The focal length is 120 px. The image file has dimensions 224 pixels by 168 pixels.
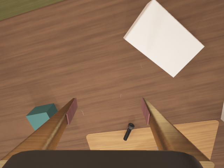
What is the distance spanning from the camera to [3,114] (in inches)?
9.42

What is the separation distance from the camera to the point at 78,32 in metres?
0.175

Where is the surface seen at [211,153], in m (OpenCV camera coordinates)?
(0.221, 0.156, 0.271)

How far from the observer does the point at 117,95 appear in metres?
0.217

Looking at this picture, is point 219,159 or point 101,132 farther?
point 219,159

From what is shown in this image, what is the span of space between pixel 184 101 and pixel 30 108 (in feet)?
0.934

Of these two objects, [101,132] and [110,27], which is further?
[101,132]

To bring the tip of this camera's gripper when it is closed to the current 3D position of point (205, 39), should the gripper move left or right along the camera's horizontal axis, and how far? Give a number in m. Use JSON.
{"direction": "right", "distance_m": 0.138}

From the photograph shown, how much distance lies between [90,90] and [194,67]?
0.568 feet

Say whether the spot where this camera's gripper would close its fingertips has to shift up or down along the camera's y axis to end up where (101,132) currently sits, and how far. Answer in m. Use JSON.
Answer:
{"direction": "down", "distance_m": 0.079}

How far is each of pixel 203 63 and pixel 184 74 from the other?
0.103ft

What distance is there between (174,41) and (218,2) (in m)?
0.082

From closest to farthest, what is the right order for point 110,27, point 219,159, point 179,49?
point 179,49 < point 110,27 < point 219,159

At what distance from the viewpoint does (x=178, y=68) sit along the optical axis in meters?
0.162

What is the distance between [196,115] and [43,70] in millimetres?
286

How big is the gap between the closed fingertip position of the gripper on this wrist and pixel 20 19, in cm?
16.9

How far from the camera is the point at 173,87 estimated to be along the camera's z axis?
207 mm

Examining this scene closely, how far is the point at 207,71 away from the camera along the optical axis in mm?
196

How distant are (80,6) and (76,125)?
0.206m

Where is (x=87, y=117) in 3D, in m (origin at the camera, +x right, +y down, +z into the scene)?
(-0.048, 0.065, 0.237)

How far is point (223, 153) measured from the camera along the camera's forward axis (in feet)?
0.889

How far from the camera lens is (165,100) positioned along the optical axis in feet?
0.718

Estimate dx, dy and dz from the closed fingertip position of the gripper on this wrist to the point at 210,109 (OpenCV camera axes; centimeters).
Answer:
(18.5, 2.6, 7.9)

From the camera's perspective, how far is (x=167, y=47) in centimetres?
15.1

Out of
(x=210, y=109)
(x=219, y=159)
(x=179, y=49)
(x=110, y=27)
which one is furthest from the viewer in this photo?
(x=219, y=159)

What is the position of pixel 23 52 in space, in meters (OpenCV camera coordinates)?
(-0.138, -0.049, 0.189)
